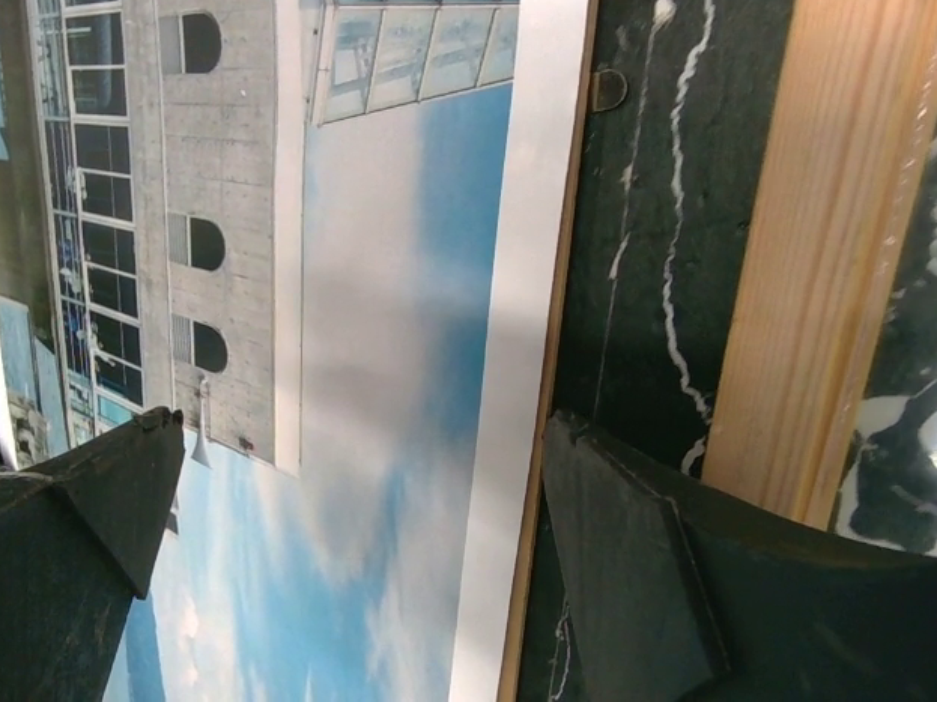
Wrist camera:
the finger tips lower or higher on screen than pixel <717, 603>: higher
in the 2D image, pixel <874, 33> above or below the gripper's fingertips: above
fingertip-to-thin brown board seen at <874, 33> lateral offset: 3 inches to the right
